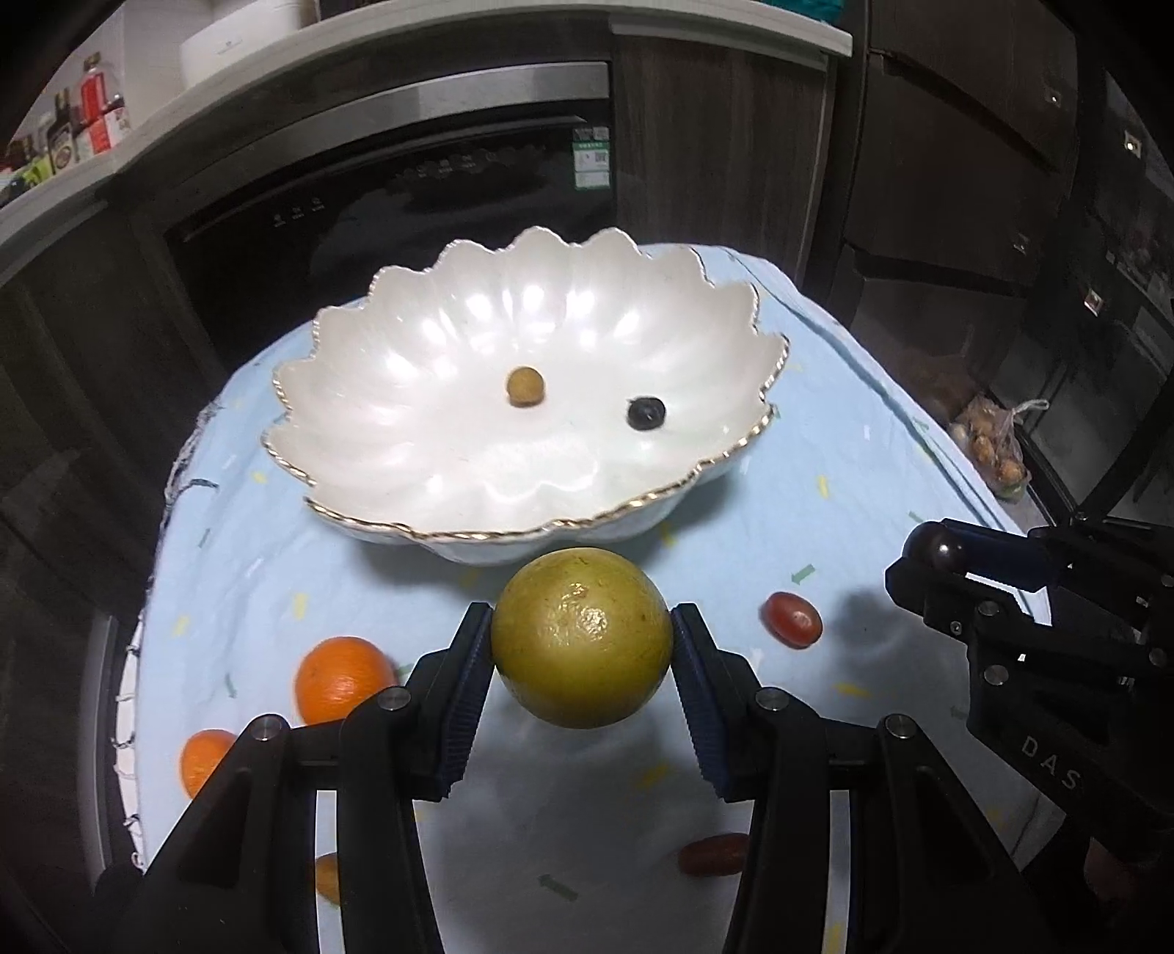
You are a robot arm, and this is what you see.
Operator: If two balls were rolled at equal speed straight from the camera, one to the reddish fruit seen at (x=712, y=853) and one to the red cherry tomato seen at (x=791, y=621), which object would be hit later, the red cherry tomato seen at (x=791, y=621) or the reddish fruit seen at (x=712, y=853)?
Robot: The red cherry tomato.
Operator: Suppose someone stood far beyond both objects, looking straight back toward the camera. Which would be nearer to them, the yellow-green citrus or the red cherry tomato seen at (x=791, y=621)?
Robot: The red cherry tomato.
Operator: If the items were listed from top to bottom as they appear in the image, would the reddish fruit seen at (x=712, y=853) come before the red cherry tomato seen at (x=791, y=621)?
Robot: No.
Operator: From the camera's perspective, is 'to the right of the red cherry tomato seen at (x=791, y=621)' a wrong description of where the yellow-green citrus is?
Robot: Yes.
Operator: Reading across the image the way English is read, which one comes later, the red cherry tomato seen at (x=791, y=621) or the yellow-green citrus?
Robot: The red cherry tomato.
